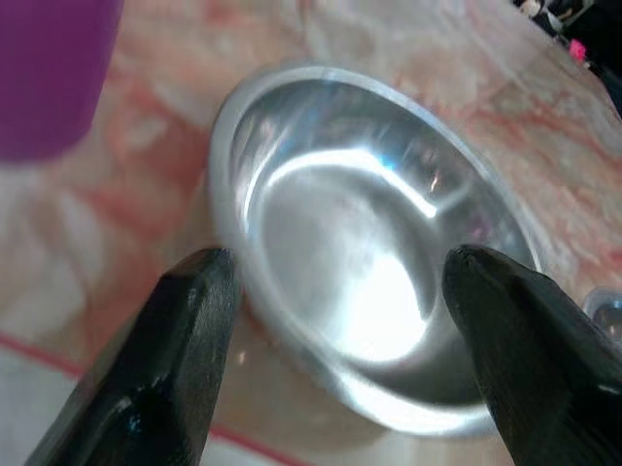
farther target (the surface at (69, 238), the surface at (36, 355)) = the surface at (69, 238)
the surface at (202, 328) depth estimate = 72 mm
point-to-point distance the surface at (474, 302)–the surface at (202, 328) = 59 mm
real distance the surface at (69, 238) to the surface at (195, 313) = 96 mm
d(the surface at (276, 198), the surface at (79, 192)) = 79 mm
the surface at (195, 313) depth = 69 mm
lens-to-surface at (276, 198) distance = 182 mm
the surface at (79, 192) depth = 148 mm
